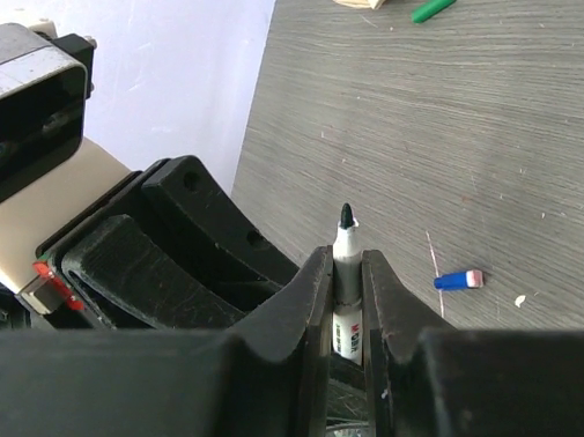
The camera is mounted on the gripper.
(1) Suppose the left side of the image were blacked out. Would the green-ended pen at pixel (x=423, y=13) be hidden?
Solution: no
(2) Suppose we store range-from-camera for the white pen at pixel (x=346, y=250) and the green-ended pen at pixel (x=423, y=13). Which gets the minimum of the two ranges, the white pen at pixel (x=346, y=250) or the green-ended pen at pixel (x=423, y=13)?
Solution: the white pen
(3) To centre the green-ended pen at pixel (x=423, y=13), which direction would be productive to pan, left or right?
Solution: right
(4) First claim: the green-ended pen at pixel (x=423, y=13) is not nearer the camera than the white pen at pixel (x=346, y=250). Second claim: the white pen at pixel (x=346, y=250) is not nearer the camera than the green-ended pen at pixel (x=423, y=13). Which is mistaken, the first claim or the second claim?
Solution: the second claim
